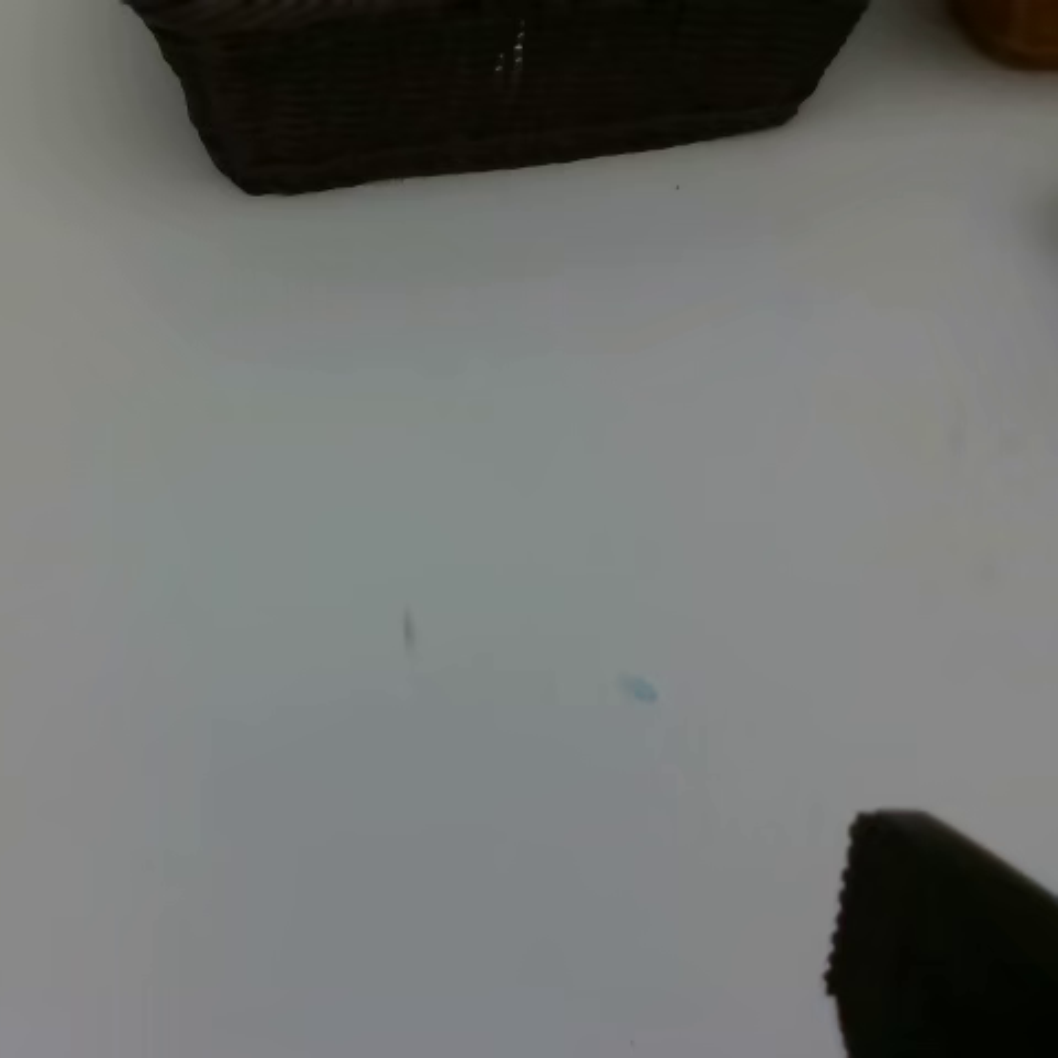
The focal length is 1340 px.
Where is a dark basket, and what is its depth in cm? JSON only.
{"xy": [510, 100], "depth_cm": 50.4}
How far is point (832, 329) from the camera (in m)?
0.491
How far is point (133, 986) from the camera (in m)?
0.351
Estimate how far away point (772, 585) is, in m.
0.425
